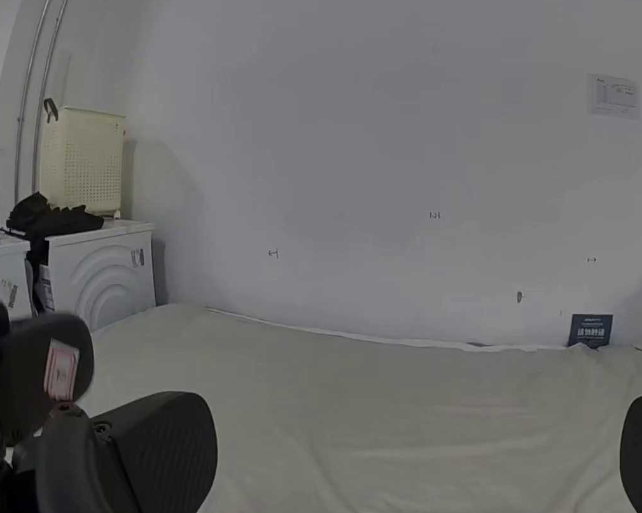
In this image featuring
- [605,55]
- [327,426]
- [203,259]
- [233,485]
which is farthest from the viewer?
[203,259]

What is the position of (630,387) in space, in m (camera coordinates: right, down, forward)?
(0.857, 0.416, 0.730)

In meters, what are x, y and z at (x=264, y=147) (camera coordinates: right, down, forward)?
(-0.250, -0.445, 1.475)

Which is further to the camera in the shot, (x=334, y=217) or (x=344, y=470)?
(x=334, y=217)

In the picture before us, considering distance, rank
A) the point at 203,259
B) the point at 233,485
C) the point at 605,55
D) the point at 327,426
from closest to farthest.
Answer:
the point at 233,485, the point at 327,426, the point at 605,55, the point at 203,259

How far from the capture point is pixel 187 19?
1560mm

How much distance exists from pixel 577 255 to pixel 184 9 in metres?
2.189

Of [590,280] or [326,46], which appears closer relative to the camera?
[590,280]

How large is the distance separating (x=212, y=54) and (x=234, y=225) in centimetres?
81.7

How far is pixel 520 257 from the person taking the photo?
3.844 ft

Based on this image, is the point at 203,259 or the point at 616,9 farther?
the point at 203,259

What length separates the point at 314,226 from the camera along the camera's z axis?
1441 mm

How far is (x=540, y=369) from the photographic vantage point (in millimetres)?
956

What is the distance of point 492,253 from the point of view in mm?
1208

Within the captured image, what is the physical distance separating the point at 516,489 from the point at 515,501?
0.114 feet

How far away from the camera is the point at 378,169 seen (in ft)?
4.313

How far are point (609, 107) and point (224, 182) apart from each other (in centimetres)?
162.3

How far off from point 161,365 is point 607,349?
1510 millimetres

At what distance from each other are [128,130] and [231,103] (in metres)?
0.734

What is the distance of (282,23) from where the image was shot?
1.374 meters

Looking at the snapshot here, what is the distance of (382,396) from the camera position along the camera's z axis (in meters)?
0.905

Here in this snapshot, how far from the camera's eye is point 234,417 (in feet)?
2.656

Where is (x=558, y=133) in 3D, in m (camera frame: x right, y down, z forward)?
(0.841, -0.449, 1.051)
